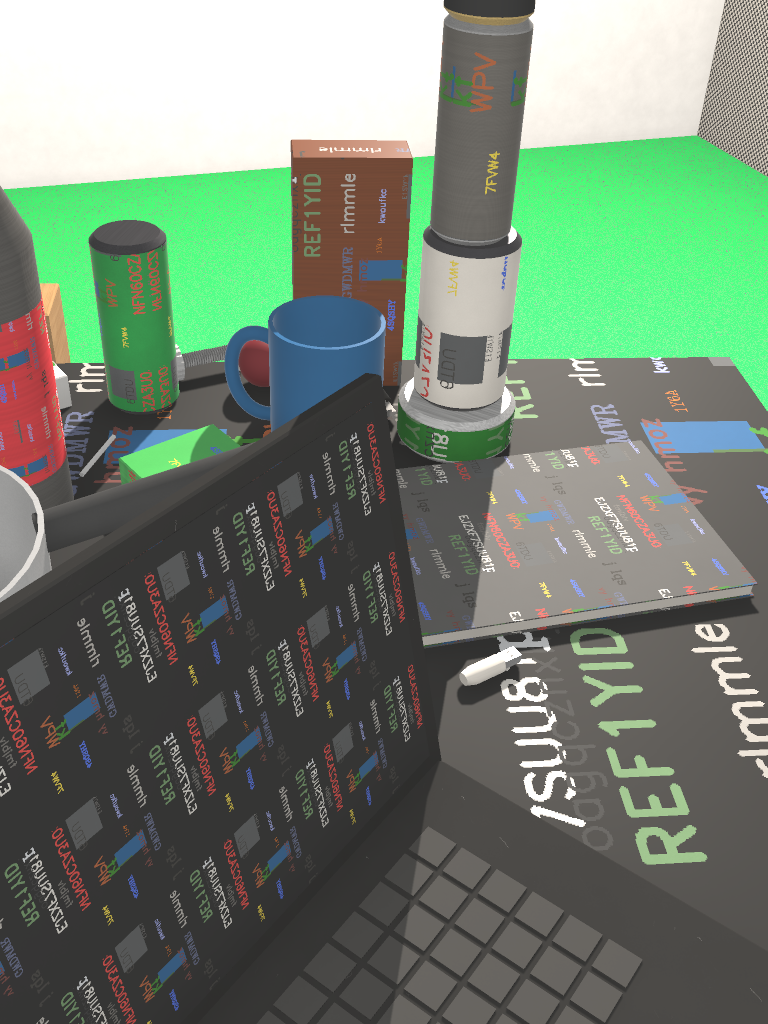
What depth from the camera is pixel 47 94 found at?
11.453ft

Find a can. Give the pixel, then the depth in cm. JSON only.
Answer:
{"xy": [135, 315], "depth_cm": 77.0}

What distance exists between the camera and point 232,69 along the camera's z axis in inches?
142.99

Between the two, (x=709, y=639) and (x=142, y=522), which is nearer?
(x=142, y=522)

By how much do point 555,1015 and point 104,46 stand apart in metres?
3.579

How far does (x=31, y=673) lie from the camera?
1.117ft

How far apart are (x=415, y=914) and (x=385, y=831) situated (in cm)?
4.6

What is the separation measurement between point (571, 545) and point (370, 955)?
0.313 m

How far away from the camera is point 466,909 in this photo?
48.3 centimetres

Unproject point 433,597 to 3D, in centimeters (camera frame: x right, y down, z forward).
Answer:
(2.9, 5.1, 65.4)

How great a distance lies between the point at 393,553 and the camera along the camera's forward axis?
48.5 cm

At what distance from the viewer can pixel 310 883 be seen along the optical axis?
482 mm

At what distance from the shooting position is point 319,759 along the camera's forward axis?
0.470 meters

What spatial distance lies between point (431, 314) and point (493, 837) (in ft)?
1.195

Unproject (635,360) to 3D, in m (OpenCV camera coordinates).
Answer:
(0.211, -0.127, 0.922)

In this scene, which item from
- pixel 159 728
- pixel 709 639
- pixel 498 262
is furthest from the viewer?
pixel 498 262

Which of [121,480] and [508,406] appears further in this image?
[508,406]

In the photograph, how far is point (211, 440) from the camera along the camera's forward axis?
74.9 cm
